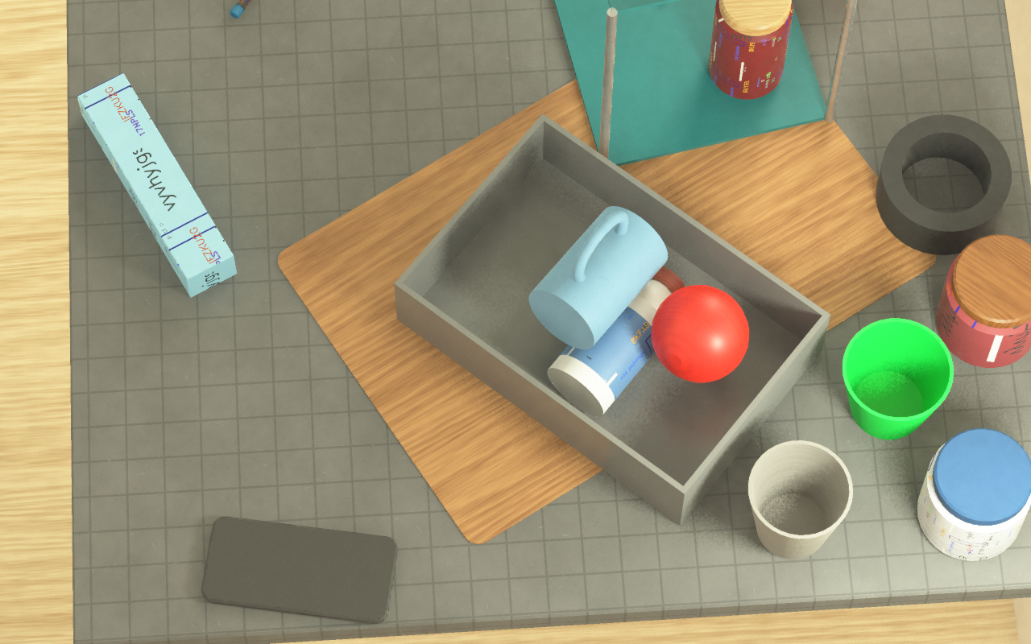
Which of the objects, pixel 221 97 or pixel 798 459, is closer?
pixel 798 459

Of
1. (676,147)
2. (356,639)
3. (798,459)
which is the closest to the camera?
(798,459)

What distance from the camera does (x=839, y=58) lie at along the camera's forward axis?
8.876ft

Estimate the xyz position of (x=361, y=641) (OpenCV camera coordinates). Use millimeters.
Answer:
(-171, 356, 3595)

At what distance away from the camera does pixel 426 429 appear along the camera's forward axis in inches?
106.33

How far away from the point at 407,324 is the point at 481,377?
3.15 inches

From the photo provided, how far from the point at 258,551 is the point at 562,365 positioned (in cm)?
29.2

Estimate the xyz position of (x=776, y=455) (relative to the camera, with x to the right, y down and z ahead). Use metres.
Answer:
(0.211, 0.108, 2.612)

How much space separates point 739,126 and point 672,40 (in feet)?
0.33

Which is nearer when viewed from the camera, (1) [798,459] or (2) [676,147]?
(1) [798,459]

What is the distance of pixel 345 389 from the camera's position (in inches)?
106.95

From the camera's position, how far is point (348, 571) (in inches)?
104.10

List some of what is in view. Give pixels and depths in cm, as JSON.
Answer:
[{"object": "cup", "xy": [798, 497], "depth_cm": 267.5}]

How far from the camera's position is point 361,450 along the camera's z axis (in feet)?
8.84

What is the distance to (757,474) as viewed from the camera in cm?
260.7

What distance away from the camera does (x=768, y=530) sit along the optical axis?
8.493 ft

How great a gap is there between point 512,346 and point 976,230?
15.90 inches

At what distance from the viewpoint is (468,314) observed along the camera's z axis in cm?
273.9
